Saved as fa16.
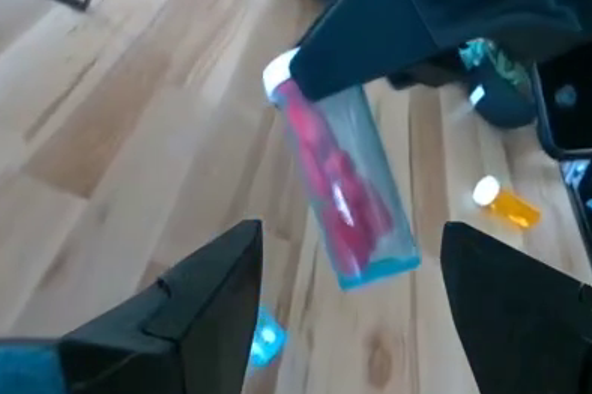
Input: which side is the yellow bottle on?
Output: right
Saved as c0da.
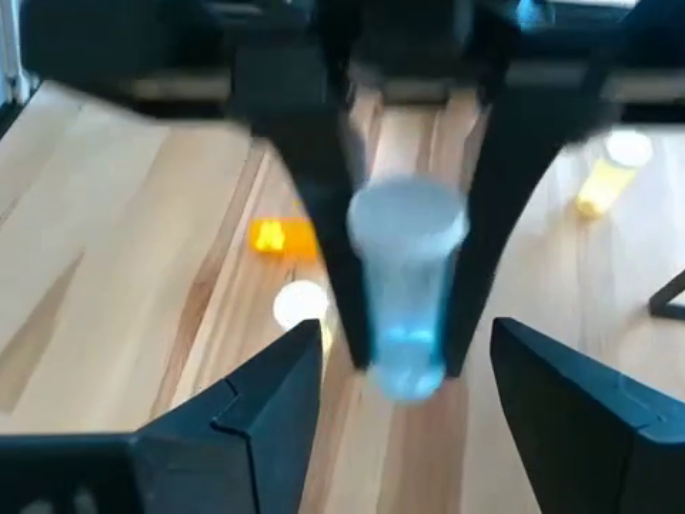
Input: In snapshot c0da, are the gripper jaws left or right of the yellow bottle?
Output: left
